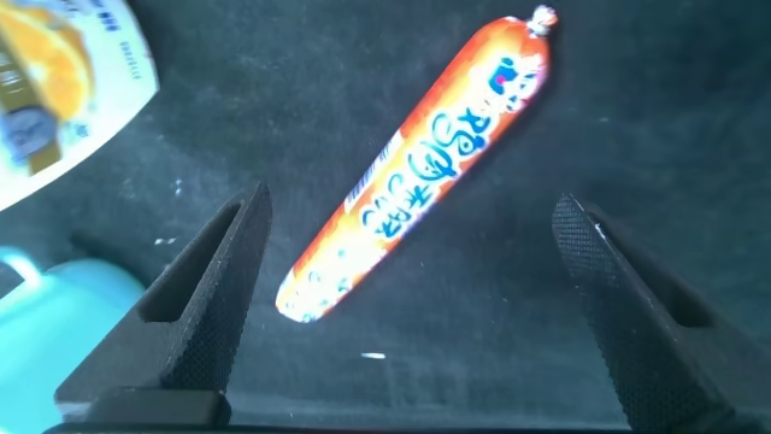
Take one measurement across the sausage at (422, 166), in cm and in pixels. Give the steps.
True size ≈ 2.8 cm
Opposite edges: (391, 140), (450, 189)
Size in the image = sqrt((450 - 391)^2 + (189 - 140)^2) = 77 px
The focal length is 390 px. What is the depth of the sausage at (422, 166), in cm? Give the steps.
Distance = focal length * true size / size in the image = 390 * 2.8 / 77 = 14.2 cm
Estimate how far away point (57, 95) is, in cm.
12.0
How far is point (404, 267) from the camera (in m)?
0.195
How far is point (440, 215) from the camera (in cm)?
17.4
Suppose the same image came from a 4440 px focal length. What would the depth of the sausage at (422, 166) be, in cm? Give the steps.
Distance = focal length * true size / size in the image = 4440 * 2.8 / 77 = 161.5 cm
